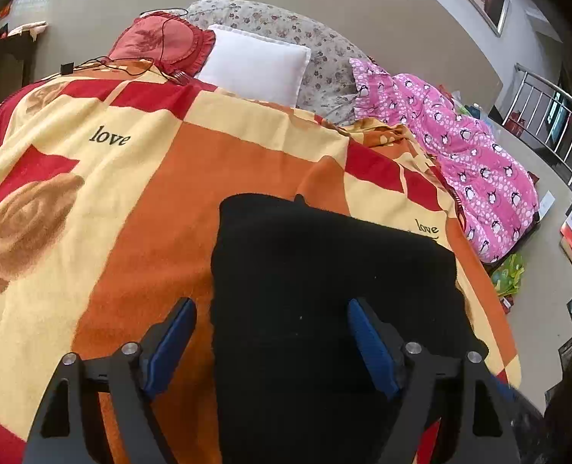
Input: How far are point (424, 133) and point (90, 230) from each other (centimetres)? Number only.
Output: 128.1
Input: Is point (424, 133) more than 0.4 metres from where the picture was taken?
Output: Yes.
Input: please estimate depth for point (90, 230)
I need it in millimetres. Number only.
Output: 124
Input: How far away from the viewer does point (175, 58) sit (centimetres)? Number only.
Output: 56.2
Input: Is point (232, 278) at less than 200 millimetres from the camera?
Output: Yes.
